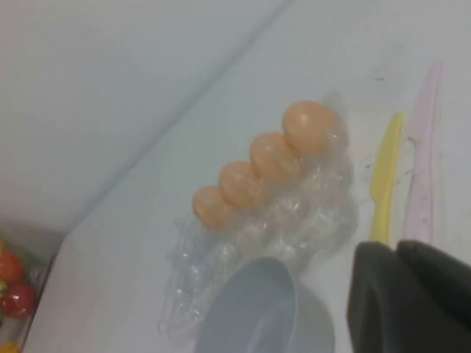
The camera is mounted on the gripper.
Query: Would the NumPy slice img[:, img.shape[1] // 2:] include the eggs @ <309, 125>?
Result: Yes.
Query: Scanning this image right to left, as in Arabic, would you reach the eggs @ <309, 125> after or before the centre?
Result: Before.
